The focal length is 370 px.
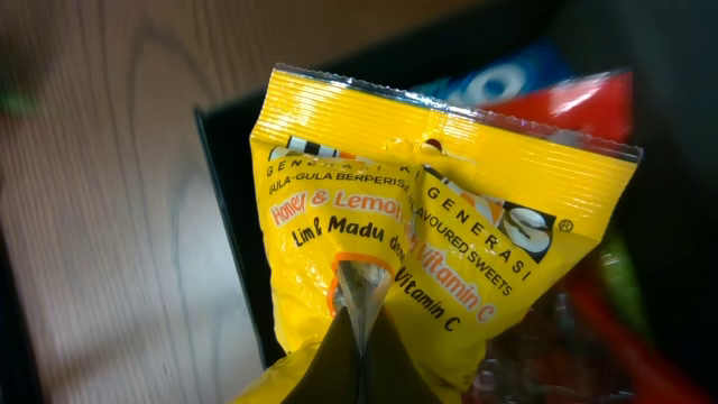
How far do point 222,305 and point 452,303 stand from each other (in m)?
0.192

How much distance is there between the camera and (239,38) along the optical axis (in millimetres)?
255

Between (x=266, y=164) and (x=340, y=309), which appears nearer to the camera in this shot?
(x=340, y=309)

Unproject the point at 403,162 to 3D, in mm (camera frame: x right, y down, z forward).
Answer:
(15, -12, 111)

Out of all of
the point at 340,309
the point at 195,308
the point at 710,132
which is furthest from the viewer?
the point at 195,308

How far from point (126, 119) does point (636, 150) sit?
0.990 ft

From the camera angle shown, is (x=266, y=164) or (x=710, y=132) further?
(x=710, y=132)

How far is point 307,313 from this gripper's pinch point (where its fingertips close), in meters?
0.013

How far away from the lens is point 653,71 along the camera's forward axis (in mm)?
137

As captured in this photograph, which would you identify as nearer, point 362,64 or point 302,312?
point 302,312

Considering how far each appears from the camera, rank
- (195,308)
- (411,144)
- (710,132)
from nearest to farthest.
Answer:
(411,144) → (710,132) → (195,308)

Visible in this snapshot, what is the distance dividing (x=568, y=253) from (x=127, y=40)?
31.7 centimetres

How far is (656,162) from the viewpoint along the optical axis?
0.145 metres

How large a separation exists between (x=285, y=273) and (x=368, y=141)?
47 millimetres

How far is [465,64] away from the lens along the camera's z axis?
7.70 inches

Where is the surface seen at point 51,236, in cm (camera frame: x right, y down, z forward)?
(-22.9, 2.7, 27.1)

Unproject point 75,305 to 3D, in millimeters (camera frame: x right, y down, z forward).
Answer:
(-205, 77, 263)

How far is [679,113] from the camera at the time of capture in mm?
134

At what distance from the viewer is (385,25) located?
23.8 centimetres

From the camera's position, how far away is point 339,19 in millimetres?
243

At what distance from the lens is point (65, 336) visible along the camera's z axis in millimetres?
263

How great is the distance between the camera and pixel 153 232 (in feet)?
0.841

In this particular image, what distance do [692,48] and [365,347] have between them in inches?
6.81

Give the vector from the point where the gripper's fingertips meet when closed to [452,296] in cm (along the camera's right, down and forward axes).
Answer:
(2.6, -0.9, 0.1)

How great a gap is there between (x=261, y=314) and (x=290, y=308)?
0.215 ft

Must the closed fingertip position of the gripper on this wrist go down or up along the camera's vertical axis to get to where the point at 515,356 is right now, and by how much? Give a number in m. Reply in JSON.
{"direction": "down", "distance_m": 0.030}

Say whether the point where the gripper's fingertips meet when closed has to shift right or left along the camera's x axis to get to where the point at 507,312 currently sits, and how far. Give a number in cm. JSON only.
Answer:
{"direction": "right", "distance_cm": 4.1}
